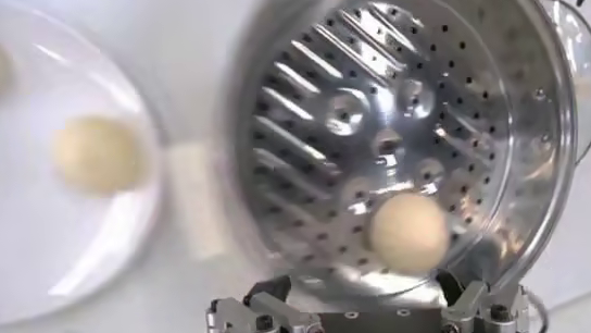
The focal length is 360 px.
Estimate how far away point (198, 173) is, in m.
0.241
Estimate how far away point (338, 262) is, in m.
0.329
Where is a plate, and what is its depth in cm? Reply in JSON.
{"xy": [72, 235], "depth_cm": 37.5}
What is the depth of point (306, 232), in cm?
31.7
